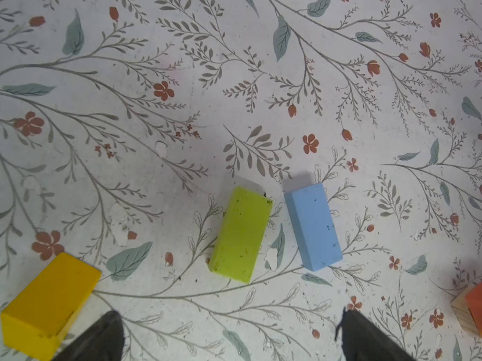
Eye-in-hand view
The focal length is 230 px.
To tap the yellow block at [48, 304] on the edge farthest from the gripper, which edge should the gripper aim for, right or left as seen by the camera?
left
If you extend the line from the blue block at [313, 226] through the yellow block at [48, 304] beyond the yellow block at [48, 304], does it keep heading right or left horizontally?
left
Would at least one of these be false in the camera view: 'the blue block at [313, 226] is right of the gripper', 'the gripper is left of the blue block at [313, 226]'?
no
